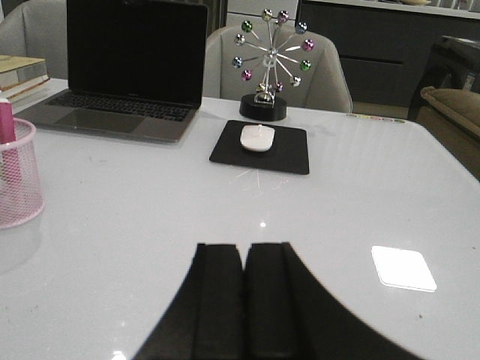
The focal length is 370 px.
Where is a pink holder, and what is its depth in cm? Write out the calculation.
Position in the image: (20, 190)
Endpoints: (22, 119), (22, 223)
Apparent span = 223 - 119 = 104 px
Actual span: about 11.8 cm
Depth = focal length * actual span / apparent span = 370 * 11.8 / 104 = 42.0 cm
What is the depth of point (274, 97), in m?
0.808
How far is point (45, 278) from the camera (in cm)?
35.1
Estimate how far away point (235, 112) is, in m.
0.829
